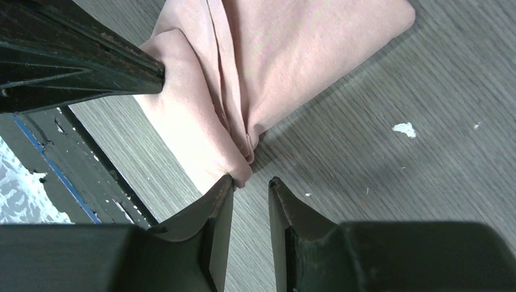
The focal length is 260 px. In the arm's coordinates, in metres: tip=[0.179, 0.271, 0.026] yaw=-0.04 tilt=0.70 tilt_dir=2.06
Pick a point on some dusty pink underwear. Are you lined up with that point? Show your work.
Dusty pink underwear: pixel (253, 54)
Spot straight below the gripper: (249, 181)
Gap right in the picture ≈ 0.004 m
Gap up in the picture ≈ 0.067 m
Picture right, in the arm's axes = (cos(yaw), sin(yaw)) = (cos(-0.04), sin(-0.04)) = (0.999, -0.040)
Picture up, in the arm's axes = (-sin(yaw), cos(yaw)) = (0.040, 0.999)
Move = gap right × picture right + gap up × picture up = 0.004 × (0.999, -0.040) + 0.067 × (0.040, 0.999) = (0.007, 0.067) m
Target = tip + move = (0.179, 0.271) + (0.007, 0.067) = (0.186, 0.338) m
Distance to move = √(0.007² + 0.067²) = 0.067 m
Lined up (within 0.02 m)? 0.067 ≥ 0.02, so no
